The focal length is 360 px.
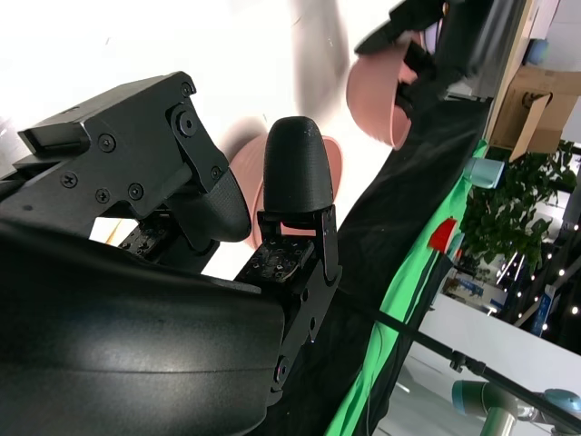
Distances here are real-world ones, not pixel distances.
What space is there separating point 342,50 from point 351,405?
677 millimetres

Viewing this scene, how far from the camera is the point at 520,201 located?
103.67 inches

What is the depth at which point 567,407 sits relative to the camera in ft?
3.858

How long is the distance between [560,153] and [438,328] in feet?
6.318

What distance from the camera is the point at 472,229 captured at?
8.820ft

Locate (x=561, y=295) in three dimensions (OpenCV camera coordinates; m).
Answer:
(2.965, 0.831, 3.909)

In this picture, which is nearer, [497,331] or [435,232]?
[435,232]

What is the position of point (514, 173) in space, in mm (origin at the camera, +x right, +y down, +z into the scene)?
(1623, -348, 2604)

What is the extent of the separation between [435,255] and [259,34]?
0.918 meters

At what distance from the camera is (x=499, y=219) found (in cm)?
264.6

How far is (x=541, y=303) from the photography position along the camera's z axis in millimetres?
4083

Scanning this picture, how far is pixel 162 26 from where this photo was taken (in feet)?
0.730

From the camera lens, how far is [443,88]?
327 mm

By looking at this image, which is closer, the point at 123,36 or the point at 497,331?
the point at 123,36

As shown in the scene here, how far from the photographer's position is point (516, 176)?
2.603m

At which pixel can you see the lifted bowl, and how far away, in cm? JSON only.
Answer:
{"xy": [377, 95], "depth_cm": 36.6}

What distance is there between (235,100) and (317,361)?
25.59 inches

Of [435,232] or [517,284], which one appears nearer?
[435,232]
